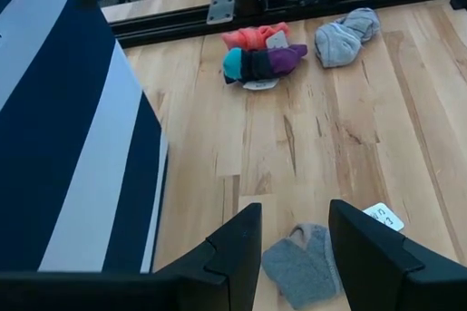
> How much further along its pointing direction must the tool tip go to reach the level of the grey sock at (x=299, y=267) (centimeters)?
15.6 cm
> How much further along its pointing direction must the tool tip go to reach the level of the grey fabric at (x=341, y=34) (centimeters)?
41.5 cm
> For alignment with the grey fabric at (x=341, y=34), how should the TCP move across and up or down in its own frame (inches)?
3.9 in to the right and 3.6 in up
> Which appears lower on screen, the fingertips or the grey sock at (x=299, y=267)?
the grey sock at (x=299, y=267)
